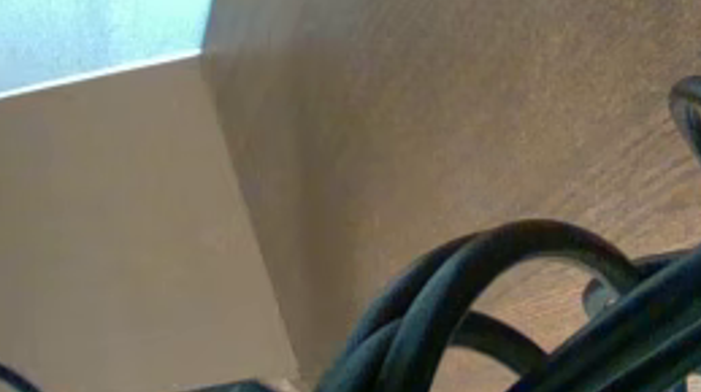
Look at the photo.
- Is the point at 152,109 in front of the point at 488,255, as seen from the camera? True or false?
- False
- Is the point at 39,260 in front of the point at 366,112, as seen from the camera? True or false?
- False
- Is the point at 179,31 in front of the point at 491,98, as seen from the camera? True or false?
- False
